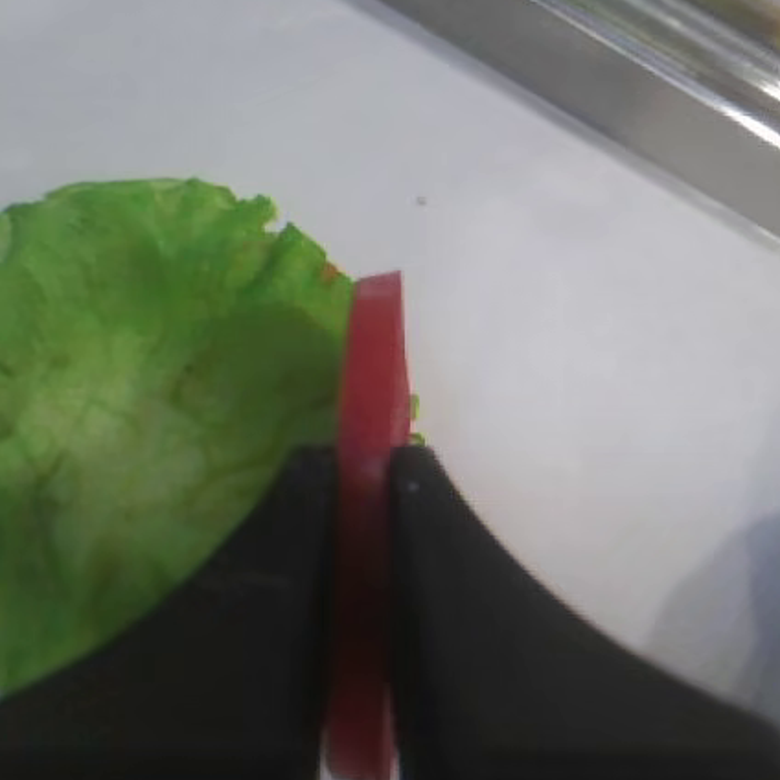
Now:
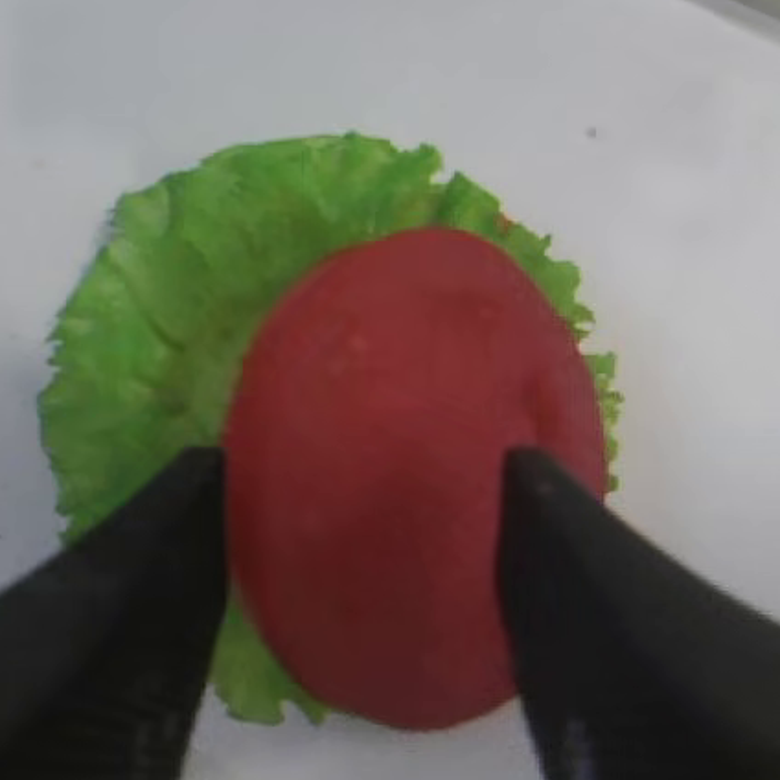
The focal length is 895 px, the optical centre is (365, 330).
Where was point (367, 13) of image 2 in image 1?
[217, 72]
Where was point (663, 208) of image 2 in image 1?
[473, 270]
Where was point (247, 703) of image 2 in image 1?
hidden
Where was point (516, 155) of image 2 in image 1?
[347, 213]
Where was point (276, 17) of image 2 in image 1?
[131, 66]
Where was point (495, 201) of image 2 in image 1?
[322, 252]
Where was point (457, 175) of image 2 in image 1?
[288, 226]
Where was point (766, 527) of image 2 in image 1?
[549, 559]
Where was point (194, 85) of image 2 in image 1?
[45, 122]
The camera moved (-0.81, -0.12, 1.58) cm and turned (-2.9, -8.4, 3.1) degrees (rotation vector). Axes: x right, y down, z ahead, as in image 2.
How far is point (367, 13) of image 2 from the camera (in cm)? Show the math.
Match in image 1: (217, 72)
Lens distortion: small
With the camera's turn undone = (217, 72) rotated by (2.9, 8.4, -3.1) degrees = (333, 31)
Parallax in x = 333 - 367 = -34 px
Pixels from centre = 333 - 365 = -32 px
Depth = (focal length * move right - pixels from centre * move ahead) / parallax = (895 * (-0.81) - (-32) * 1.58) / (-34) = (-724.95 - (-50.56)) / (-34) = -674.39 / (-34) = 19.8 cm
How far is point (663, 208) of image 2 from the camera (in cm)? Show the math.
Match in image 1: (473, 270)
Lens distortion: small
With the camera's turn undone = (473, 270) rotated by (2.9, 8.4, -3.1) degrees = (606, 212)
Parallax in x = 606 - 663 = -57 px
Pixels from centre = 606 - 365 = 241 px
Depth = (focal length * move right - pixels from centre * move ahead) / parallax = (895 * (-0.81) - 241 * 1.58) / (-57) = (-724.95 - 380.78) / (-57) = -1105.73 / (-57) = 19.4 cm
